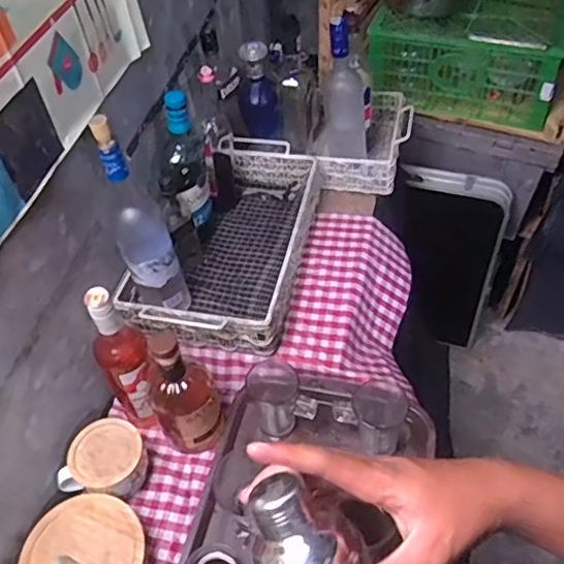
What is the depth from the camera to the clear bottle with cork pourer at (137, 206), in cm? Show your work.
Edge pixels: (102, 114), (165, 308)
Real size across the view ≈ 29.2 cm
Size in the image = √((165 − 102)² + (308 − 114)²) = 204 px
Focal length ≈ 590 px
Depth = focal length × real size / size in the image = 590 × 29.2 / 204 = 84.5 cm
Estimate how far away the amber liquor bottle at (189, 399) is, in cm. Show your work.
Edge pixels: (156, 332), (207, 450)
Real size across the view ≈ 17.5 cm
Size in the image = √((207 − 156)² + (450 − 332)²) = 129 px
Depth = focal length × real size / size in the image = 590 × 17.5 / 129 = 80.0 cm
